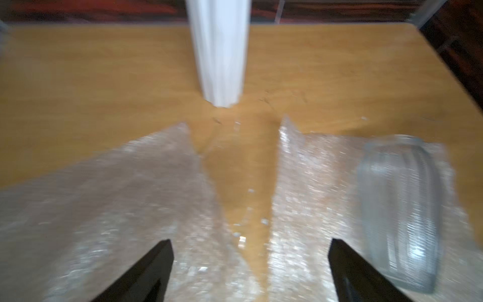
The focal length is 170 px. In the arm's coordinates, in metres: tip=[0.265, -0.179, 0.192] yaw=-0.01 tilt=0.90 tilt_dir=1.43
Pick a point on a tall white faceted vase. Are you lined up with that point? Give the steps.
Tall white faceted vase: pixel (218, 18)
Spot straight below the gripper: (225, 237)
Error right in the picture ≈ -0.027 m
Error up in the picture ≈ 0.209 m
Picture right, in the arm's axes = (cos(yaw), sin(yaw)) = (cos(-0.01), sin(-0.01)) = (1.000, -0.010)
Picture up, in the arm's axes = (-sin(yaw), cos(yaw)) = (0.010, 1.000)
Move = error right × picture right + error up × picture up = -0.027 × (1.000, -0.010) + 0.209 × (0.010, 1.000) = (-0.025, 0.209) m
Target = tip + move = (0.265, -0.179) + (-0.025, 0.209) = (0.240, 0.030) m
Distance to move = √((-0.025)² + 0.209²) = 0.210 m
Lined up (within 0.02 m)? 0.210 ≥ 0.02, so no
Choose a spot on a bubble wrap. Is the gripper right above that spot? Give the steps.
Bubble wrap: pixel (84, 218)
Spot straight below the gripper: (225, 237)
Error right in the picture ≈ -0.207 m
Error up in the picture ≈ 0.024 m
Picture right, in the arm's axes = (cos(yaw), sin(yaw)) = (cos(-0.01), sin(-0.01)) = (1.000, -0.010)
Picture up, in the arm's axes = (-sin(yaw), cos(yaw)) = (0.010, 1.000)
Move = error right × picture right + error up × picture up = -0.207 × (1.000, -0.010) + 0.024 × (0.010, 1.000) = (-0.207, 0.026) m
Target = tip + move = (0.265, -0.179) + (-0.207, 0.026) = (0.058, -0.153) m
Distance to move = √((-0.207)² + 0.026²) = 0.209 m
Lined up (within 0.02 m)? 0.209 ≥ 0.02, so no
